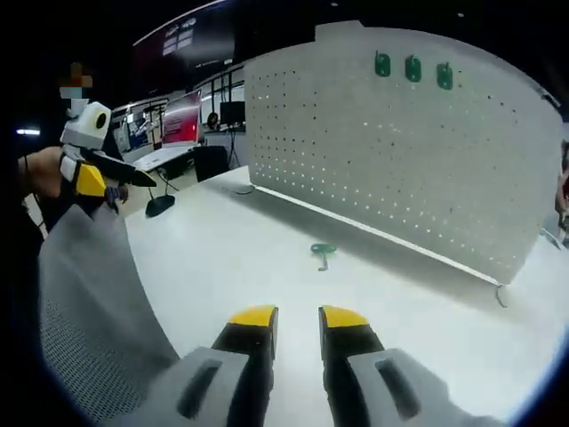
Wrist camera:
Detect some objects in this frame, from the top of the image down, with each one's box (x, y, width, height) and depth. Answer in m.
black monitor: [220, 101, 25, 24]; 2.511 m
black chair: [193, 146, 36, 36]; 2.388 m

